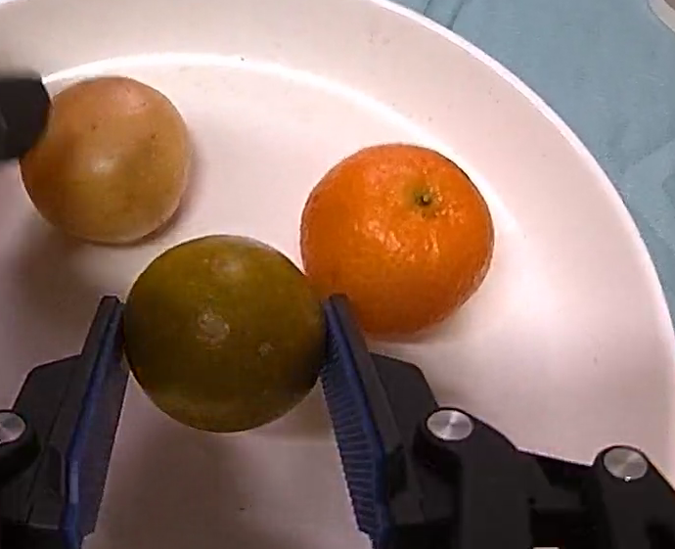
[request] Estimate how far from the lens the green-orange citrus at pixel <224, 332> is. (Unit: centimetres)
[reply] 10.2
[request] what is distance of the tan fruit at pixel <107, 159> to the camera
(Unit: centimetres)
[reply] 13.5
[request] What depth does the camera see the white plate at pixel <560, 149> at? (Unit: centimetres)
[reply] 15.5
[request] How much more depth does the point at <245, 44> have than the bright orange at pixel <398, 240>? (Unit: centimetres)
[reply] 4.4
[request] Which is more close to camera, the point at <528, 58> or the point at <162, 135>?
[reply] point at <162, 135>
[request] Need depth of the point at <238, 459> from the camera. (Unit: centimetres)
[reply] 14.2
